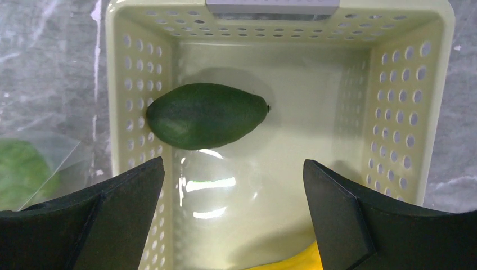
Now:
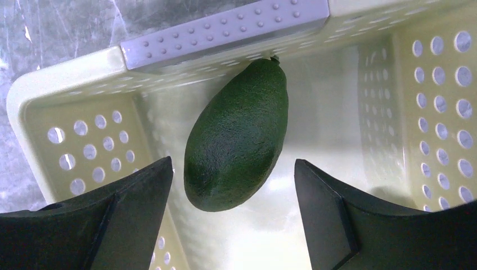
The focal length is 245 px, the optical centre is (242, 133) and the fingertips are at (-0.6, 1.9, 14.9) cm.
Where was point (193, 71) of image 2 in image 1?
[232, 30]
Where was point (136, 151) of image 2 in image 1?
[162, 84]
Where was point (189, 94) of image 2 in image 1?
[216, 53]
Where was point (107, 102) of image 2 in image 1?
[157, 37]
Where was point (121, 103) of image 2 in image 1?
[164, 43]
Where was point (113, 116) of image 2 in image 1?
[157, 50]
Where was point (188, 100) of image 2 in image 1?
[214, 58]
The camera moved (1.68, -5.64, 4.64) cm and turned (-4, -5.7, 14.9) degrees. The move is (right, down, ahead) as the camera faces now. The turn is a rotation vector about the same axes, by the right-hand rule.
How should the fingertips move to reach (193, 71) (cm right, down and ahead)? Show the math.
In image 1: (232, 30)
Lens distortion: small
Without the rotation = (232, 30) rotated by (4, 5.7, -14.9) degrees = (227, 13)
Shift in y = 13 - 71 = -58 px
Pixels from centre = 13 - 133 = -120 px
Depth = (focal length * move down - pixels from centre * move ahead) / shift = (245 * (-5.64) - (-120) * 4.64) / (-58) = (-1381.8 - (-556.8)) / (-58) = -825 / (-58) = 14.2 cm
Right of the camera = (x - centre x) * depth / focal length = (193 - 242) * 14.2 / 245 = -2.8 cm
Down from the camera = (y - centre y) * depth / focal length = (71 - 133) * 14.2 / 245 = -3.6 cm
Offset = (right, down, depth) - fingertips = (-2.8, -3.6, 14.2) - (-0.6, 1.9, 14.9) = (-2.2, -5.5, -0.7) cm
If I closed now, would that point be between the fingertips? no
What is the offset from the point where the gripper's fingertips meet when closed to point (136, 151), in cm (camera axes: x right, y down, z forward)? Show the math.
In image 1: (162, 84)
Lens distortion: small
Without the rotation = (162, 84) rotated by (4, 5.7, -14.9) degrees = (175, 87)
Shift in y = 87 - 151 = -64 px
Pixels from centre = 87 - 133 = -46 px
Depth = (focal length * move down - pixels from centre * move ahead) / shift = (245 * (-5.64) - (-46) * 4.64) / (-64) = (-1381.8 - (-213.44)) / (-64) = -1168.36 / (-64) = 18.3 cm
Right of the camera = (x - centre x) * depth / focal length = (136 - 242) * 18.3 / 245 = -7.9 cm
Down from the camera = (y - centre y) * depth / focal length = (151 - 133) * 18.3 / 245 = 1.3 cm
Offset = (right, down, depth) - fingertips = (-7.9, 1.3, 18.3) - (-0.6, 1.9, 14.9) = (-7.3, -0.6, 3.4) cm
If I closed now, would that point be between the fingertips? no
